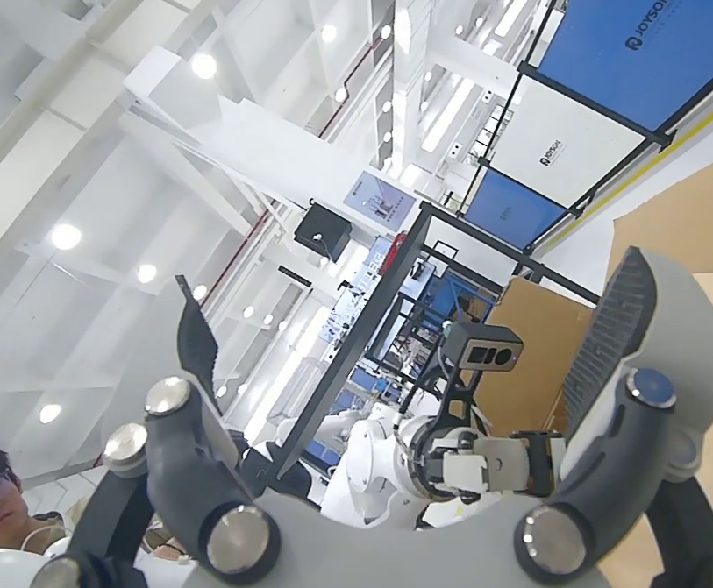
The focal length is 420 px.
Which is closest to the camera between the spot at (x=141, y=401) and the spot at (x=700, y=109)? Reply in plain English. Pretty sure it's the spot at (x=141, y=401).
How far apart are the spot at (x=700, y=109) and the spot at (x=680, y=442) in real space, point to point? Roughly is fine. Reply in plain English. Close to 3.3 metres.
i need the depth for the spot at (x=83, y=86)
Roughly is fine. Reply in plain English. The spot at (x=83, y=86) sits about 3.6 metres away.
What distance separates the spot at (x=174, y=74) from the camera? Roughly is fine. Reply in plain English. Approximately 3.4 metres.
